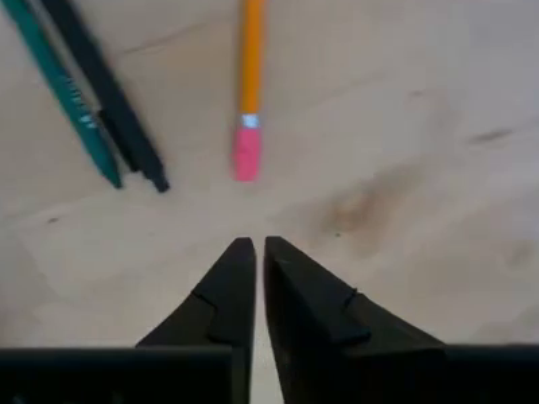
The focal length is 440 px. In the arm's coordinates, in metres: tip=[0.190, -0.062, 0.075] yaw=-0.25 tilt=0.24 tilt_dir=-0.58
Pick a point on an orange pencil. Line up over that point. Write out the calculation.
Orange pencil: at (247, 142)
Going straight down, the gripper lands at: (192, 148)
Gap right in the picture ≈ 0.022 m
Gap up in the picture ≈ 0.003 m
Picture right, in the arm's axes = (cos(yaw), sin(yaw)) = (cos(-0.25), sin(-0.25)) = (0.969, -0.247)
Picture up, in the arm's axes = (-sin(yaw), cos(yaw)) = (0.247, 0.969)
Move = gap right * picture right + gap up * picture up = 0.022 * (0.969, -0.247) + 0.003 * (0.247, 0.969) = (0.022, -0.003) m
New position = tip + move = (0.190, -0.062) + (0.022, -0.003) = (0.212, -0.065) m
Distance to move = sqrt(0.022^2 + (-0.003)^2) = 0.022 m
Lined up before moving (within 0.02 m)? 0.022 >= 0.02, so no
